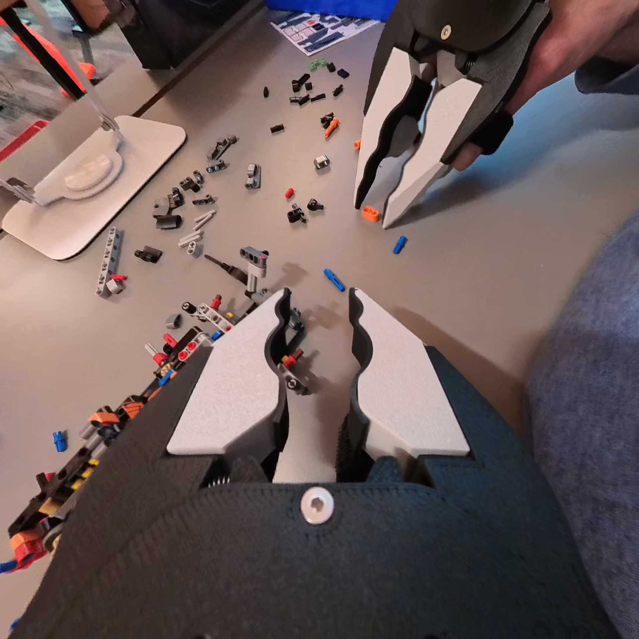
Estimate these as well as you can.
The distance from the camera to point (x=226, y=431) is 2.6 in.
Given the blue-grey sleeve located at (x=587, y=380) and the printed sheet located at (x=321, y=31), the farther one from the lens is the printed sheet.
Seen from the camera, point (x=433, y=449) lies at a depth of 2.5 in.
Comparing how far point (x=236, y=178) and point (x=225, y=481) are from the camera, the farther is point (x=236, y=178).
